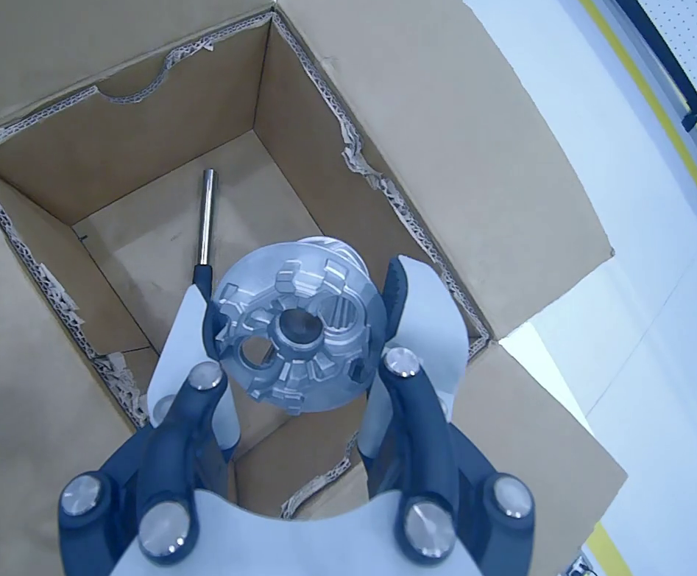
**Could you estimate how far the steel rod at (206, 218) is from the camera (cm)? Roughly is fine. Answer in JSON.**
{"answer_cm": 35}

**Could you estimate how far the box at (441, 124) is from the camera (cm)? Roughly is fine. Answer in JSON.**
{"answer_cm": 26}

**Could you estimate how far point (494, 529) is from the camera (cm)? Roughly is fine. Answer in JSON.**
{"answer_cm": 8}

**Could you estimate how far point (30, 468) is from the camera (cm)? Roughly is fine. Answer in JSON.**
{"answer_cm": 17}

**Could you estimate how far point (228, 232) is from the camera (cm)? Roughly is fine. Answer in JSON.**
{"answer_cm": 37}

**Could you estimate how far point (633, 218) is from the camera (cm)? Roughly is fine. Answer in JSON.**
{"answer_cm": 152}

